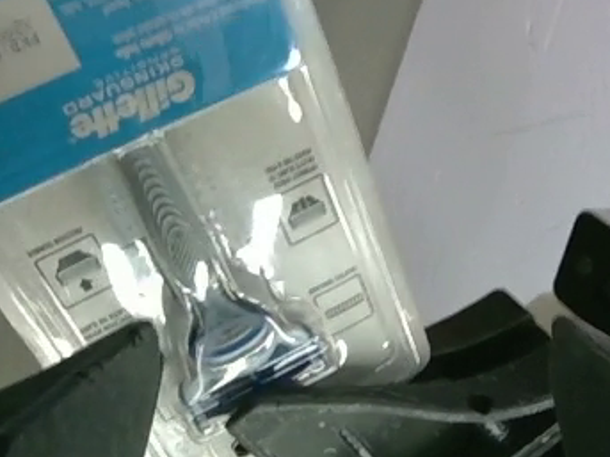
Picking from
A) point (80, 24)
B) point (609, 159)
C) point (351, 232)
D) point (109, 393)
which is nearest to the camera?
point (109, 393)

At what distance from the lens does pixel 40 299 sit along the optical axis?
0.168 m

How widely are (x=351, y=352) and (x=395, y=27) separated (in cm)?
54.4

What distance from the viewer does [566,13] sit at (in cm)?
71.7

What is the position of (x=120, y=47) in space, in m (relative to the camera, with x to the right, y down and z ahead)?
(-0.038, -0.038, 0.148)

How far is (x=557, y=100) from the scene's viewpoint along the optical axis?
72.6 cm

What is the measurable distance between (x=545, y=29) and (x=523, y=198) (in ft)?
0.591

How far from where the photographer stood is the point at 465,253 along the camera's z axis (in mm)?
773

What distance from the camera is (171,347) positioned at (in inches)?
7.22

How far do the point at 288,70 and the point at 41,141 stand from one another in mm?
57

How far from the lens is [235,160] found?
0.554 feet

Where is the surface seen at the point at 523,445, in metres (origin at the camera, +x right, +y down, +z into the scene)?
(0.071, 0.070, 0.219)

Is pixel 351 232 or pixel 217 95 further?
pixel 351 232

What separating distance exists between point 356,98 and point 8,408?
0.581 m

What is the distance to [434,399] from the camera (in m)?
0.213

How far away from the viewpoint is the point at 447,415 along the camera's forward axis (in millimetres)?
209

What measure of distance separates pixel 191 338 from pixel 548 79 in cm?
64.5

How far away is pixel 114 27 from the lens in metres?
0.146

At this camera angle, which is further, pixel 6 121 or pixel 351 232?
pixel 351 232

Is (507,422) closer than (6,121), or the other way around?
(6,121)

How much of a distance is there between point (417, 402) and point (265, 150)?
9.2 cm

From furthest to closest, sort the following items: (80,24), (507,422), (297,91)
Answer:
(507,422)
(297,91)
(80,24)

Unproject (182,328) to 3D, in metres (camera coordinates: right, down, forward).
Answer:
(-0.032, 0.026, 0.182)
